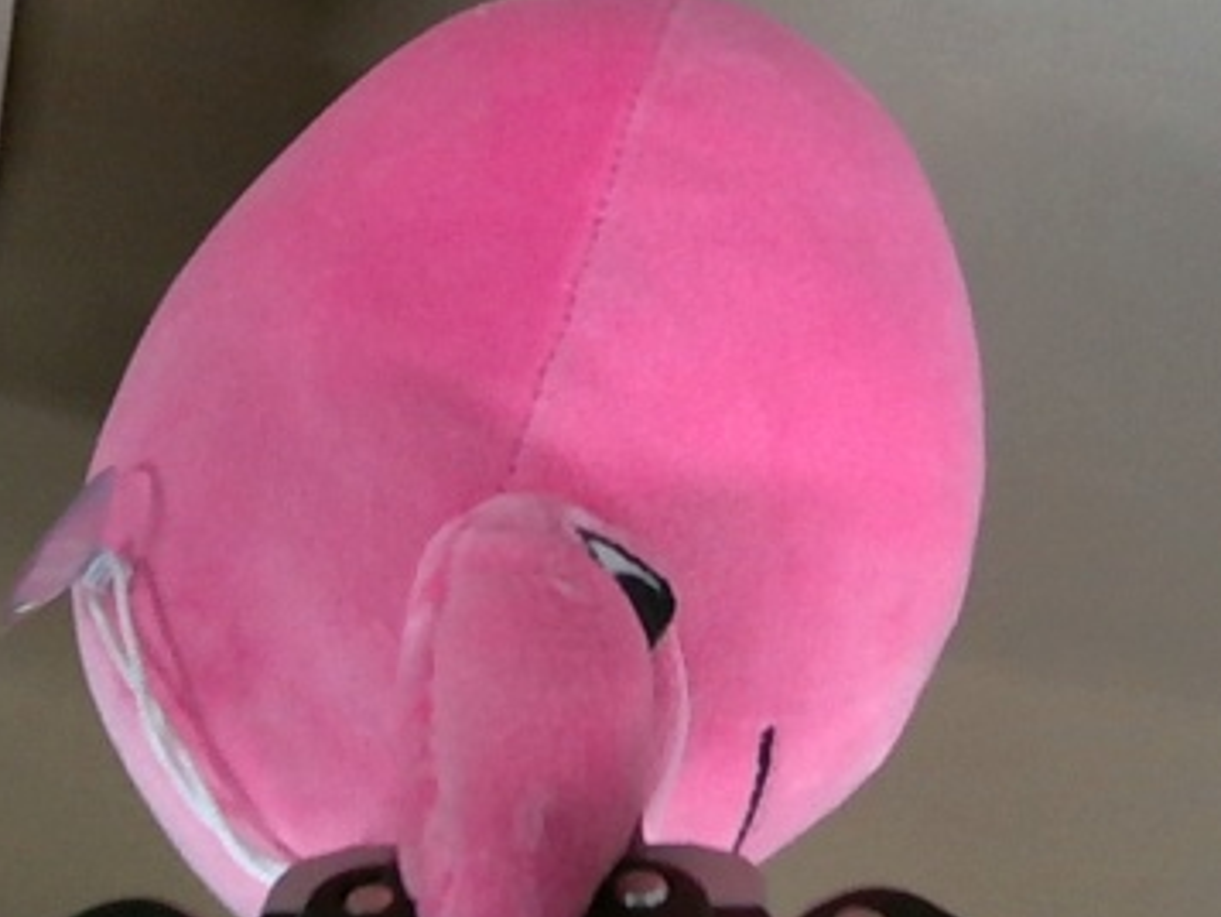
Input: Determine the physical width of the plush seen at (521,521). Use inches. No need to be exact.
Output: Somewhere near 5 in.
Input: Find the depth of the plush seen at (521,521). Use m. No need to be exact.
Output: 0.15 m from the camera.
